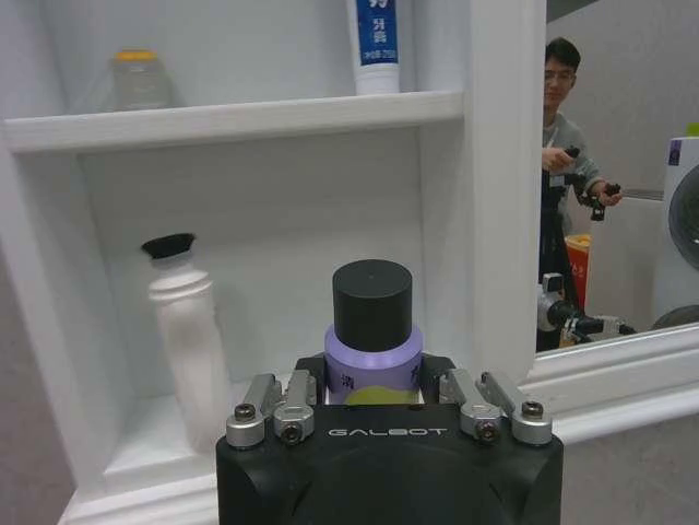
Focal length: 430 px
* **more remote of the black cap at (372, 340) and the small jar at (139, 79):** the small jar
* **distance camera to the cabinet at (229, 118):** 10.3 inches
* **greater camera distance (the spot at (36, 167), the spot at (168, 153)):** the spot at (168, 153)
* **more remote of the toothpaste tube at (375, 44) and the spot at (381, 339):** the toothpaste tube at (375, 44)
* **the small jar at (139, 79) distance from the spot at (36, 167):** 3.6 inches
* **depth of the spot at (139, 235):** 13.2 inches
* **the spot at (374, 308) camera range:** 7.1 inches
